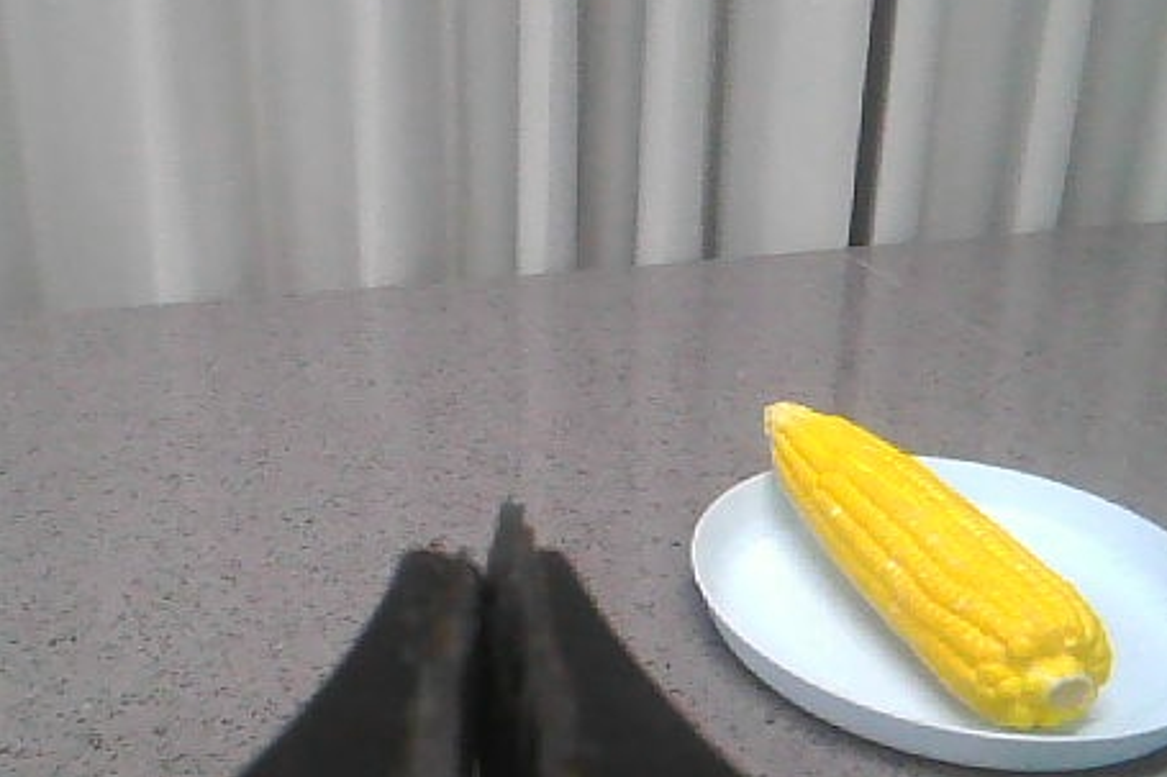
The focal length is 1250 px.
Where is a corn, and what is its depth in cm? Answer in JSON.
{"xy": [937, 557], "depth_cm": 41.7}
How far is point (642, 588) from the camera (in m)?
0.479
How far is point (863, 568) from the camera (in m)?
0.440
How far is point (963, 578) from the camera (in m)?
0.406
